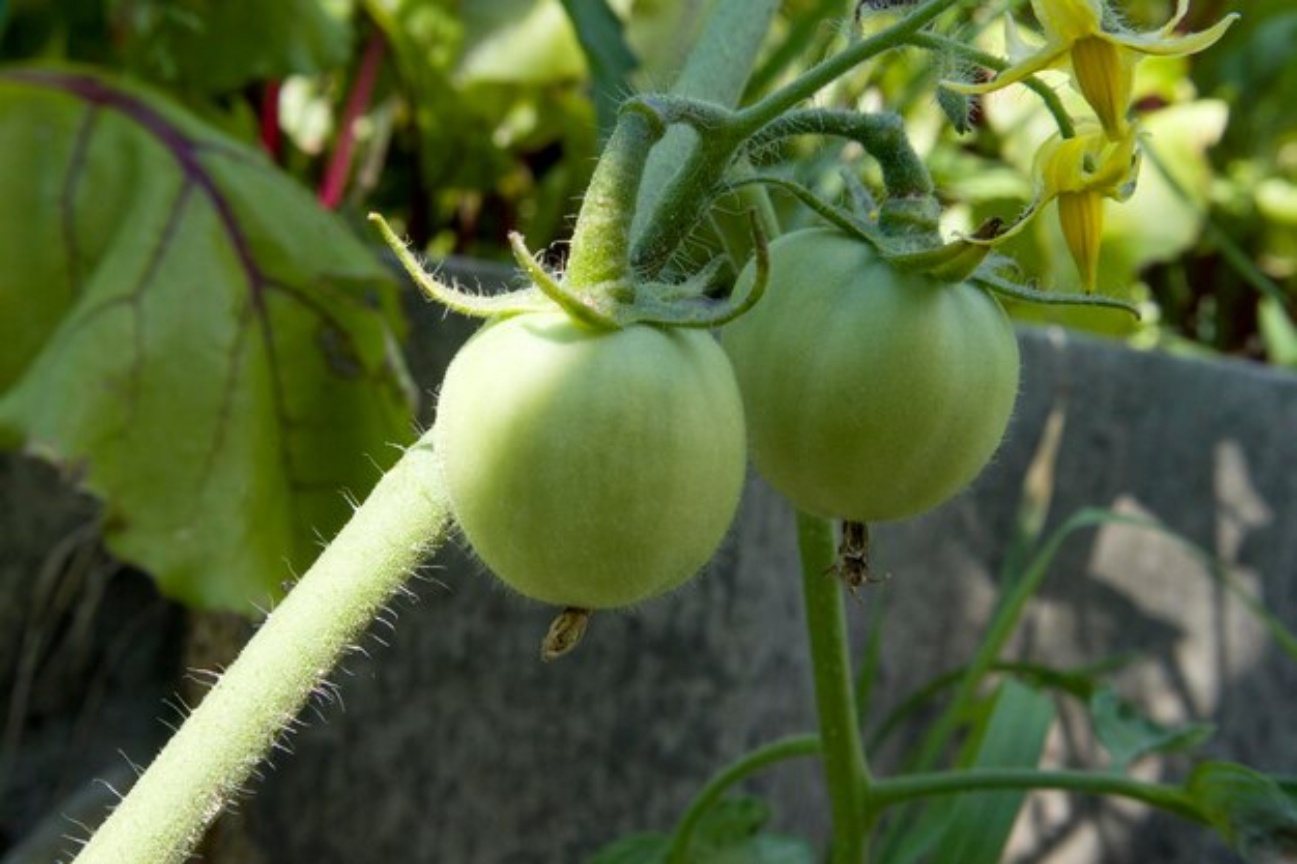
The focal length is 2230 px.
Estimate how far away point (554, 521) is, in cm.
28.0
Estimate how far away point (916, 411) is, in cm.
29.7
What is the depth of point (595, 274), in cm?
28.5
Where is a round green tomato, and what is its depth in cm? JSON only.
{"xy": [591, 454], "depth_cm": 27.5}
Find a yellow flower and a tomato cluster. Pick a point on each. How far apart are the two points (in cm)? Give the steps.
Yellow flower: pixel (1082, 189), depth ≈ 30.3 cm
Tomato cluster: pixel (693, 413), depth ≈ 27.6 cm
Difference in the image plane ≈ 6.2 cm
Depth difference = 30.3 - 27.6 = 2.7 cm
Straight-line distance = √(difference in the image plane² + depth difference²) = √(6.2² + 2.7²) = 6.8 cm
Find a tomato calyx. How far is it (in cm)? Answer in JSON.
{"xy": [931, 245], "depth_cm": 30.6}
